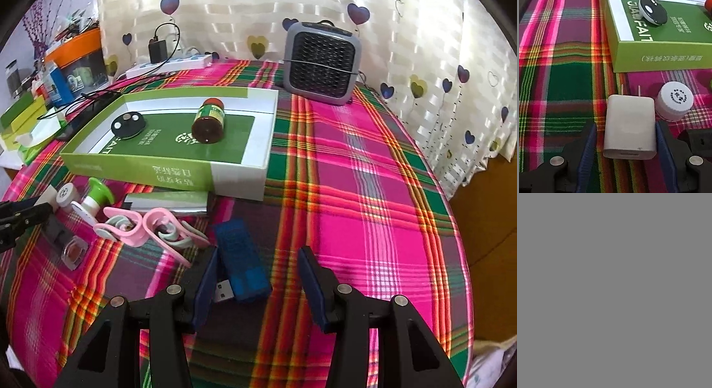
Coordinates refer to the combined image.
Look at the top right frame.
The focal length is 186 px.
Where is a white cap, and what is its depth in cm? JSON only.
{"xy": [675, 98], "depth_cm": 13.1}
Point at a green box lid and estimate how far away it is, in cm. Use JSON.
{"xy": [684, 52], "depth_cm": 15.2}
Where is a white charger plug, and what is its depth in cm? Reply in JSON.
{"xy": [629, 127], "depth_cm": 11.3}
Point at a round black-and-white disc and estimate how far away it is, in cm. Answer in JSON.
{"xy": [652, 11], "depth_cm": 19.7}
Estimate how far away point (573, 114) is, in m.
0.132
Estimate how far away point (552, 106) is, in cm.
13.4
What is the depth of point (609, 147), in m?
0.103
